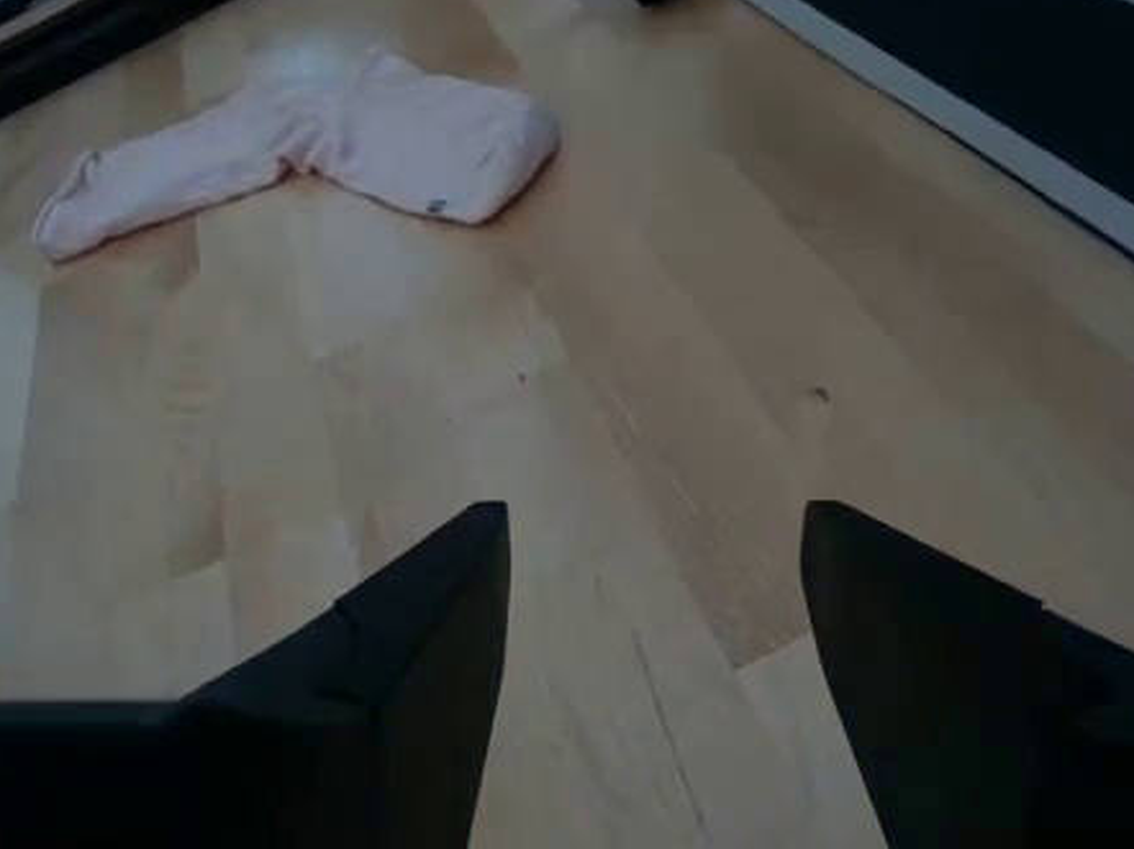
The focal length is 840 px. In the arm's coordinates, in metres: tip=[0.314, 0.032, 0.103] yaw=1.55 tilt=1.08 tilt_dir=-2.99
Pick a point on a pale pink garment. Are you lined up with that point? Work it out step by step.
Pale pink garment: at (429, 142)
Spot straight below the gripper: (770, 763)
Gap right in the picture ≈ -0.108 m
Gap up in the picture ≈ 0.265 m
Picture right, in the arm's axes = (cos(yaw), sin(yaw)) = (cos(1.55), sin(1.55)) = (0.021, 1.000)
Picture up, in the arm's axes = (-sin(yaw), cos(yaw)) = (-1.000, 0.021)
Move = gap right · picture right + gap up · picture up = -0.108 · (0.021, 1.000) + 0.265 · (-1.000, 0.021) = (-0.267, -0.102) m
New position = tip + move = (0.314, 0.032) + (-0.267, -0.102) = (0.047, -0.070) m
Distance to move = √((-0.267)² + (-0.102)²) = 0.286 m
Lined up (within 0.02 m)? 0.286 ≥ 0.02, so no
